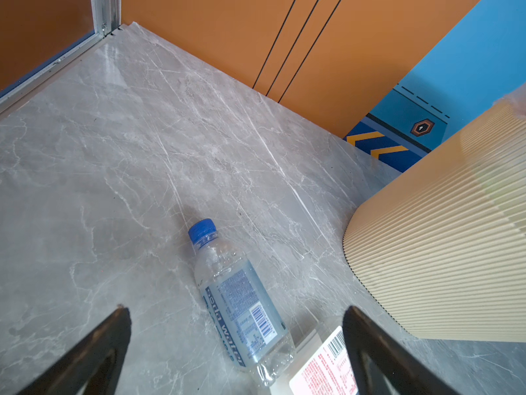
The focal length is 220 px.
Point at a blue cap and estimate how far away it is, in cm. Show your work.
Pixel: (203, 228)
Endpoints: (189, 237), (213, 222)
Apparent size = √((213 - 189)² + (237 - 222)²) = 28 px
Actual size ≈ 3.1 cm
Depth = focal length · actual size / apparent size = 220 · 3.1 / 28 = 24.4 cm
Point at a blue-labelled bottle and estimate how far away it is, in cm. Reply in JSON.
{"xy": [253, 331], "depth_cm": 20.9}
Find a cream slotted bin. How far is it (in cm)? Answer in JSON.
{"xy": [452, 242], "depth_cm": 25.0}
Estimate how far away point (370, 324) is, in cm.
8.1
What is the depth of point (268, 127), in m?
0.476
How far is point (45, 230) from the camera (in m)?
0.230
